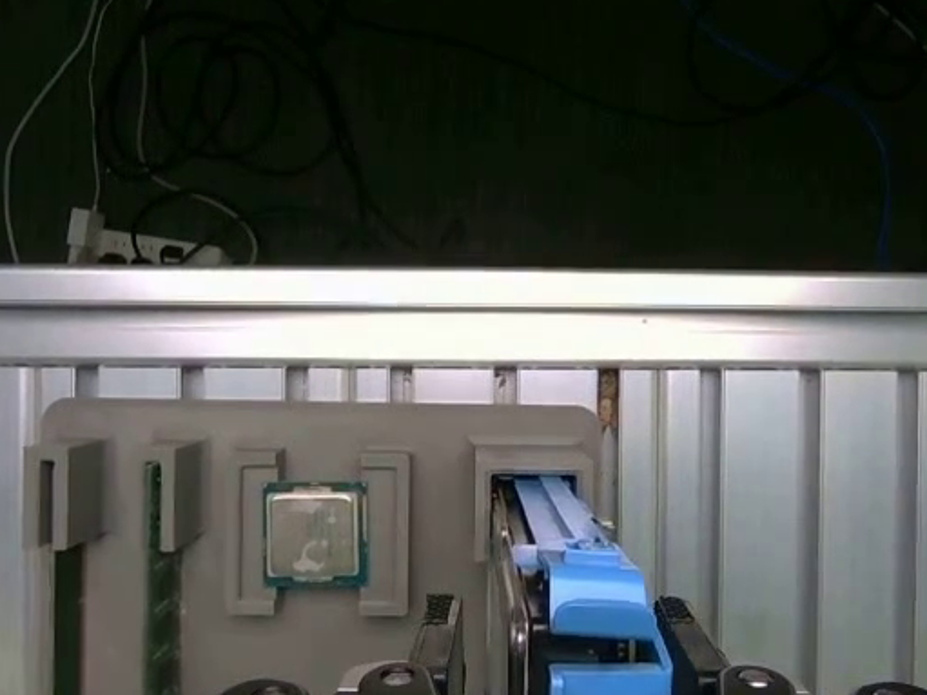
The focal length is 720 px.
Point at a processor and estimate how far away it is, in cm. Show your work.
Pixel: (312, 538)
Edges: (263, 536), (365, 536)
Size in the image = 365 - 263 = 102 px
Real size ≈ 3.6 cm
Depth = focal length · real size / size in the image = 720 · 3.6 / 102 = 25.4 cm
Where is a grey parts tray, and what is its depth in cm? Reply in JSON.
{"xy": [205, 430], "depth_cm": 26.0}
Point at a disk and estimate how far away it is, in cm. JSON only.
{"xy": [588, 659], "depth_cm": 12.2}
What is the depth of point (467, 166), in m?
1.087
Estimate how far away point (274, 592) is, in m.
0.255
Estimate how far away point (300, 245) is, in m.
1.079
